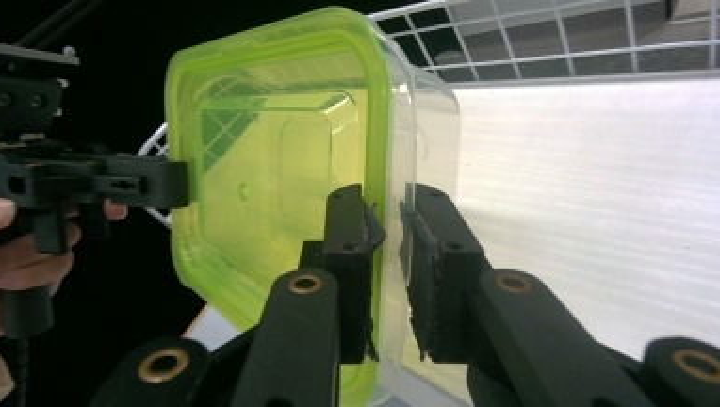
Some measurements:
What distance is there between the surface at (76,179) and the surface at (34,115) (meters)? No need to be exact.
Approx. 0.07 m.

distance camera the lid
In meters, please. No need to be exact.
Approx. 0.19 m.

